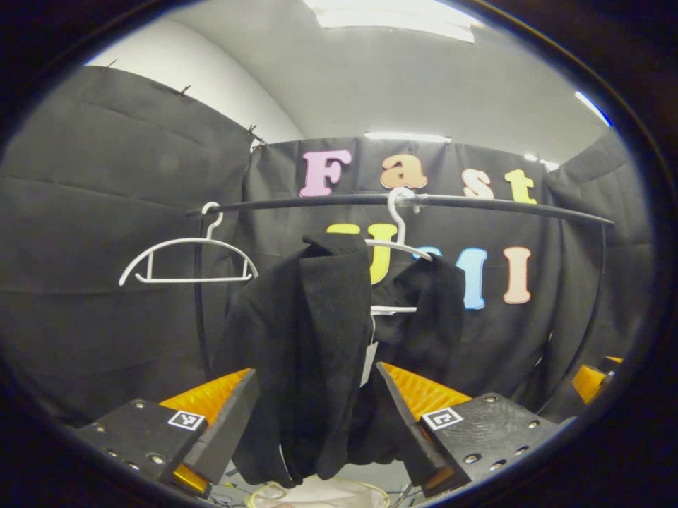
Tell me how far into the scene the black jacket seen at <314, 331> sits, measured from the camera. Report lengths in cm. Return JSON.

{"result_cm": 21.5}

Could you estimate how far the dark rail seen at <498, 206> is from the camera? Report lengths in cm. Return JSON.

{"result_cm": 29.2}

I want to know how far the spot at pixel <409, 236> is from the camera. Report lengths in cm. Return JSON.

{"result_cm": 111.0}

